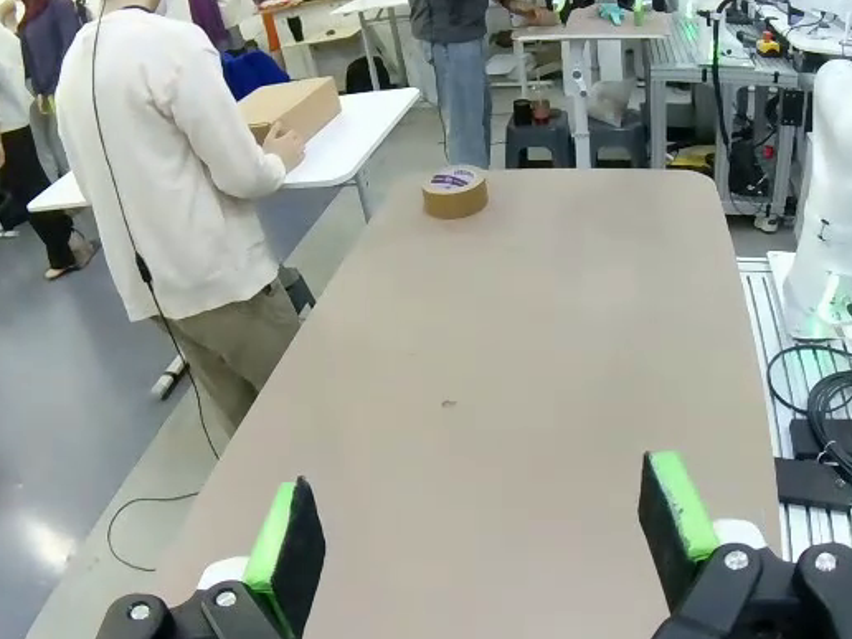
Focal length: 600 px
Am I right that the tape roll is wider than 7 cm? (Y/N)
Y.
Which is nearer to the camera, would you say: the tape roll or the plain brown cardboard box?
The tape roll.
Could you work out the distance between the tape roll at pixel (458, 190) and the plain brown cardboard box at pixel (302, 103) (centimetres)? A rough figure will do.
Approx. 66 cm.
